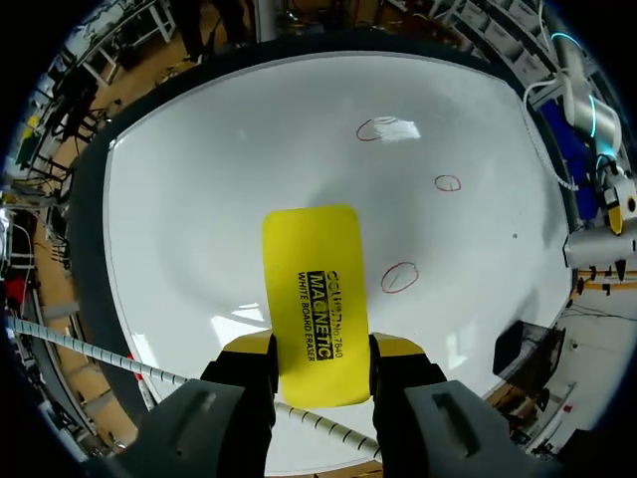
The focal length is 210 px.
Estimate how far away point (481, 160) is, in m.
0.216
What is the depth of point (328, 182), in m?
0.197
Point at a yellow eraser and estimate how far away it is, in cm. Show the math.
Position in the image: (313, 248)
Edges: (270, 310), (365, 303)
Apparent size = √((365 - 270)² + (310 - 303)²) = 95 px
Real size ≈ 4.5 cm
Distance from the camera = focal length · real size / apparent size = 210 · 4.5 / 95 = 9.9 cm
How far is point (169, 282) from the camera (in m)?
0.177
